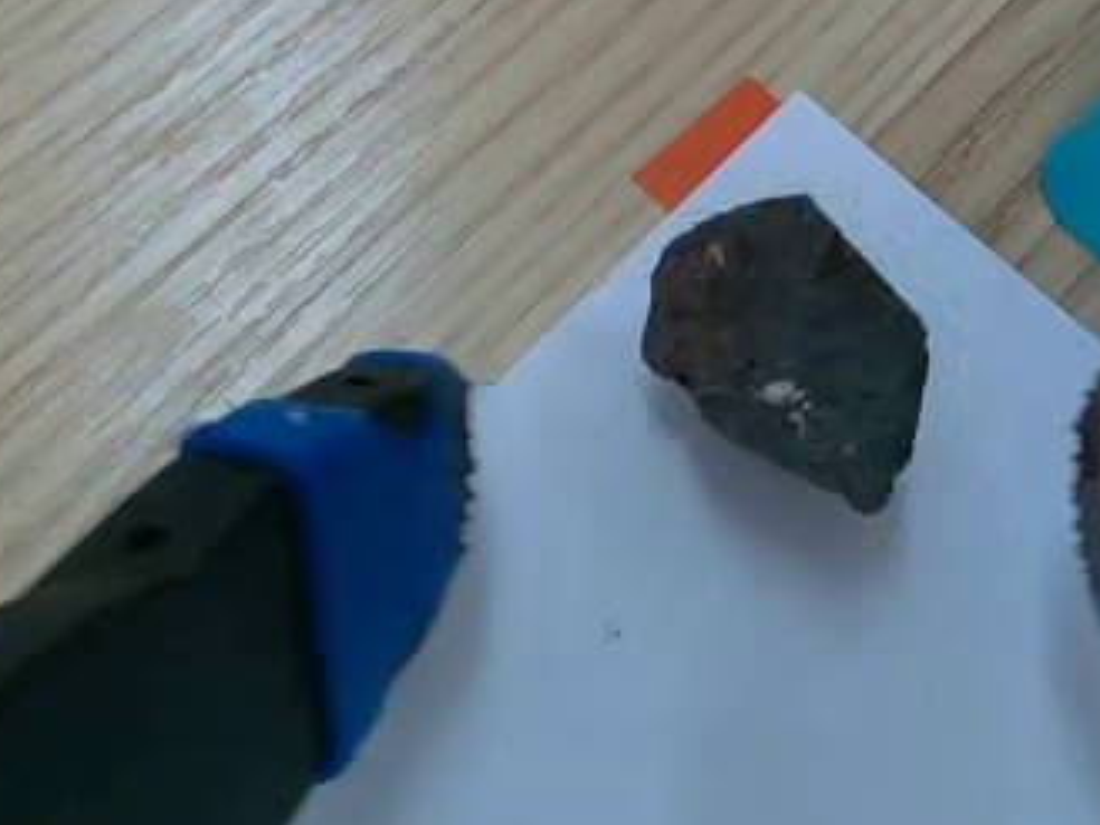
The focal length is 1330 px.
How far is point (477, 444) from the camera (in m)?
0.125
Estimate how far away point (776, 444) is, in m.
0.117
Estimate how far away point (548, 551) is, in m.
0.122
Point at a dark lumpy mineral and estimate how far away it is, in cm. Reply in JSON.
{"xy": [799, 353], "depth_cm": 11.5}
